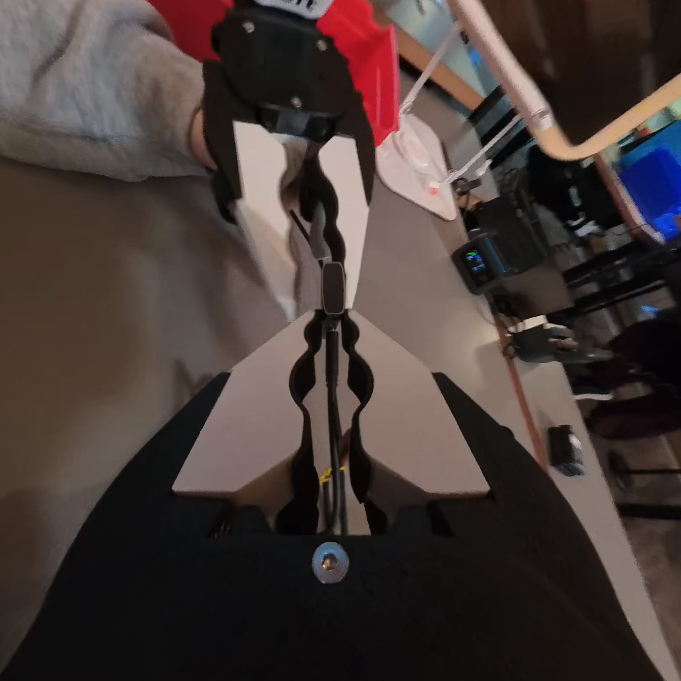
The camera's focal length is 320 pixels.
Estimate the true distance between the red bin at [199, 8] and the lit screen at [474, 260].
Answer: 40.0 centimeters
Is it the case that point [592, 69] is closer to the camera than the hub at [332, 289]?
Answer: no
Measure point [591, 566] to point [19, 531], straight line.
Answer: 23.2 centimeters
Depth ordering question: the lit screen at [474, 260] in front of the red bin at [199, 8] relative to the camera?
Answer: no
